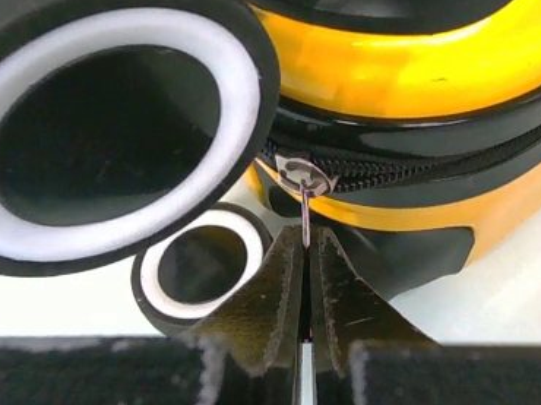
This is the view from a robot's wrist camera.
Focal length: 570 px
### Distance from pixel x=401, y=148 to pixel x=392, y=329?
1: 5 inches
2: 3 inches
2

### Give the range difference of pixel x=473, y=111 relative to pixel x=392, y=329. A rough figure will do.
2 inches

### Which of the two, pixel x=247, y=304 or pixel x=372, y=160, is further from the camera?
1: pixel x=372, y=160
2: pixel x=247, y=304
1

